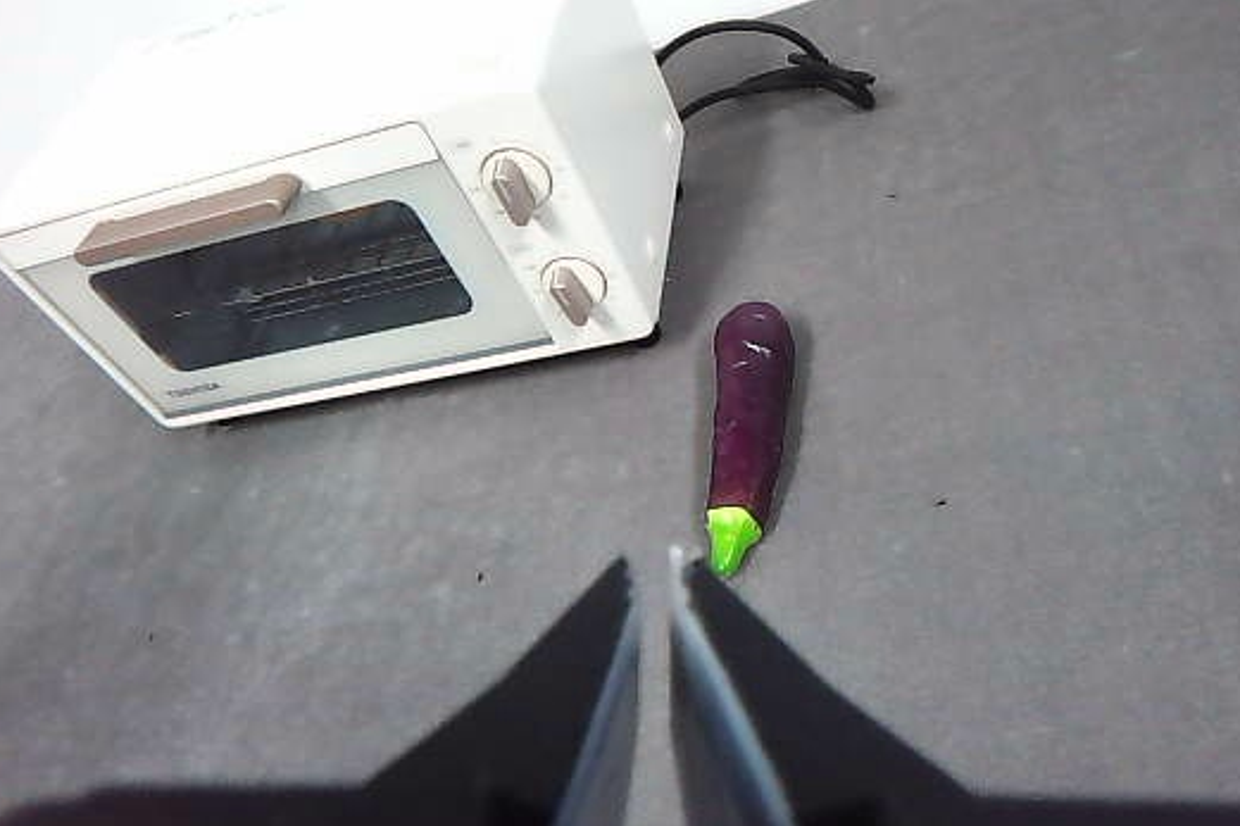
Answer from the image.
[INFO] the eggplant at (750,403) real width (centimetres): 4
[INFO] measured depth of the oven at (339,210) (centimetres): 58
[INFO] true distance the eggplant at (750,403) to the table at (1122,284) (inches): 8
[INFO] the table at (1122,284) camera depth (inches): 22
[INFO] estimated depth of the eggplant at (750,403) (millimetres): 552
